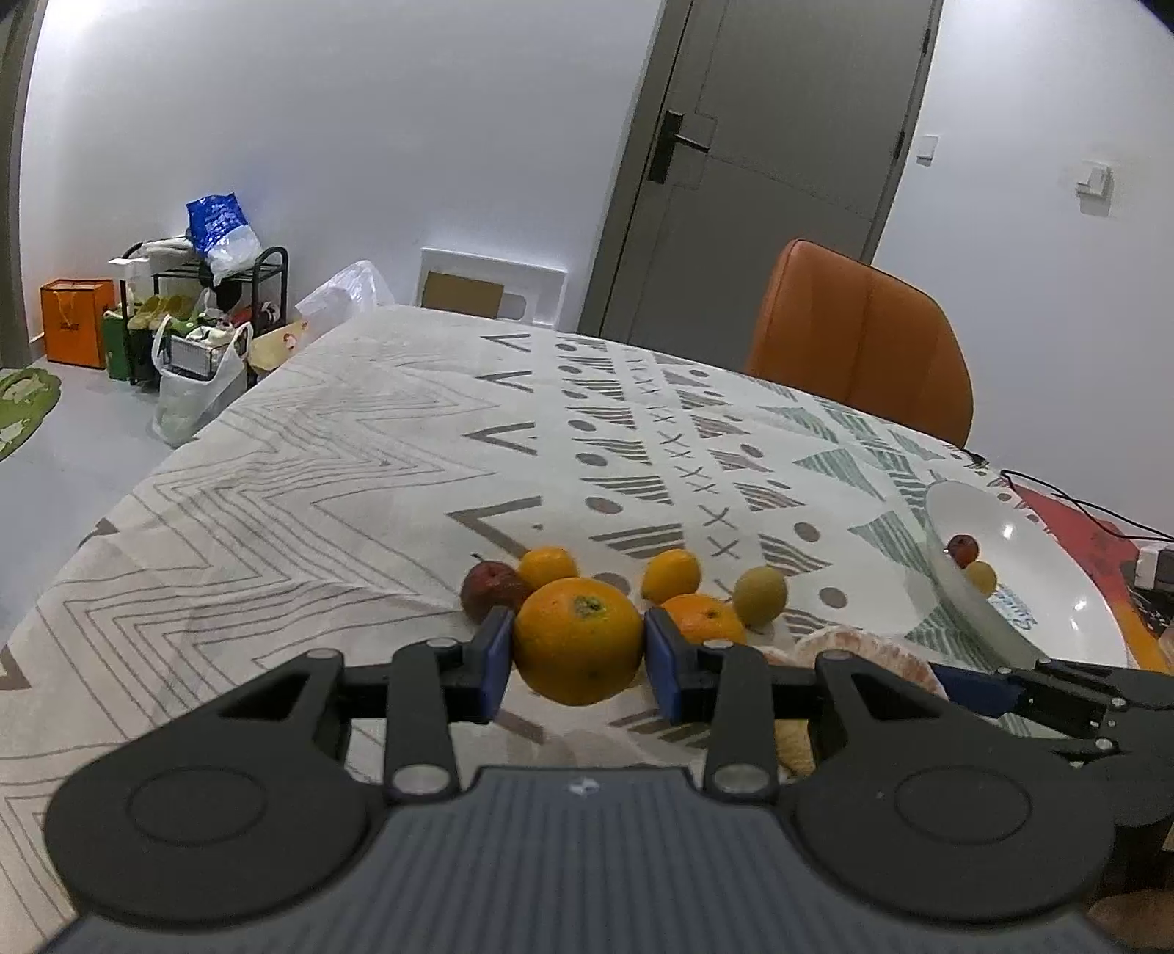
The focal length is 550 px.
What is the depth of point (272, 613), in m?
0.175
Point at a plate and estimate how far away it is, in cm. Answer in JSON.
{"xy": [1045, 607], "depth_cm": 29.6}
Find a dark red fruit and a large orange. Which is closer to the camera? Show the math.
Dark red fruit: pixel (963, 548), depth ≈ 30.2 cm
Large orange: pixel (577, 634), depth ≈ 12.8 cm
Depths: 12.8 < 30.2
Closer: large orange
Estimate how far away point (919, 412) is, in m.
0.799
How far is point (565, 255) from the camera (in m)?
1.554
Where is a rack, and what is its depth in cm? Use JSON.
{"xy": [263, 269], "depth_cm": 142.9}
